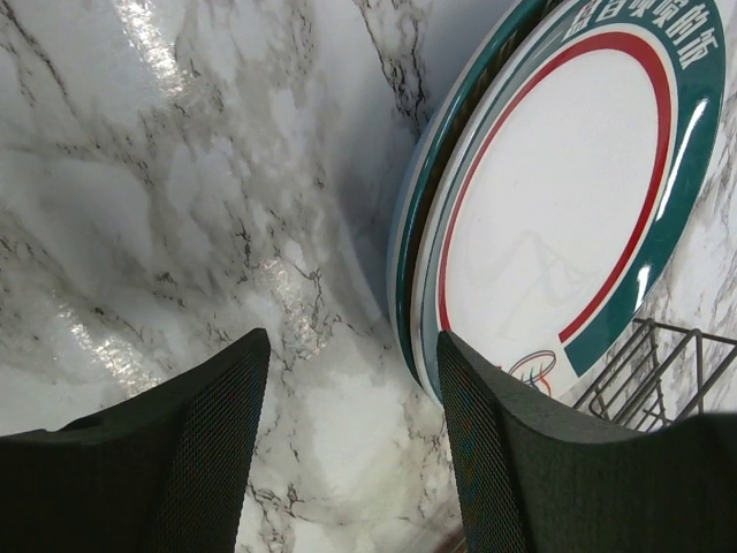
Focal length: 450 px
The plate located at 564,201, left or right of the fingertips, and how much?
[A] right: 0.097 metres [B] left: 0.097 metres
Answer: A
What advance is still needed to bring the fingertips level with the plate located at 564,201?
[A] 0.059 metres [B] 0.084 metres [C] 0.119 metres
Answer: B
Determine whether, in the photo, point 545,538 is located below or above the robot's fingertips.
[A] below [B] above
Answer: A
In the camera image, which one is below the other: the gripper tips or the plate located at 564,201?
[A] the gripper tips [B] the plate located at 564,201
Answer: A
